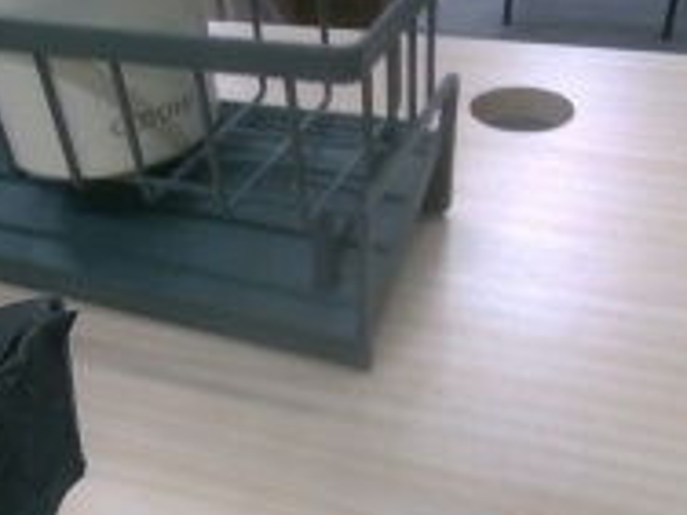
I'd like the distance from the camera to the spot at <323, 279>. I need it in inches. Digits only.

10.2

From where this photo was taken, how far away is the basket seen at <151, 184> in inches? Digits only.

10.3

